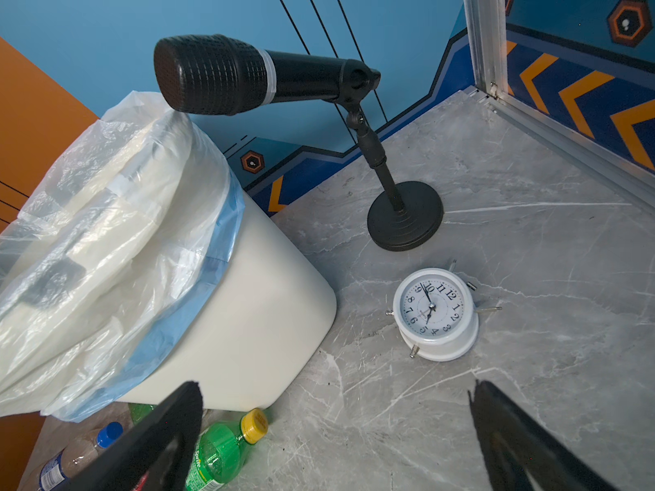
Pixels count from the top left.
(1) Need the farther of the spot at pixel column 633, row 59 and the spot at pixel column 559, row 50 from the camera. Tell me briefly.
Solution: It would be the spot at pixel column 559, row 50.
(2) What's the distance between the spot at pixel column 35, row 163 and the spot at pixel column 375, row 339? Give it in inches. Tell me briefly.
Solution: About 23.3 inches.
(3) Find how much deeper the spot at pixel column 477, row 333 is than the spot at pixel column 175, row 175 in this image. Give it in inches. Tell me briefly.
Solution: Depth difference is 4.6 inches.
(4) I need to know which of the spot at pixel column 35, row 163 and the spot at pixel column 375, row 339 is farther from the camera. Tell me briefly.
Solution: The spot at pixel column 35, row 163 is the farther one.
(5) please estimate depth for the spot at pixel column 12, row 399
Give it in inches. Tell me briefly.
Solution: That's 6.6 inches.
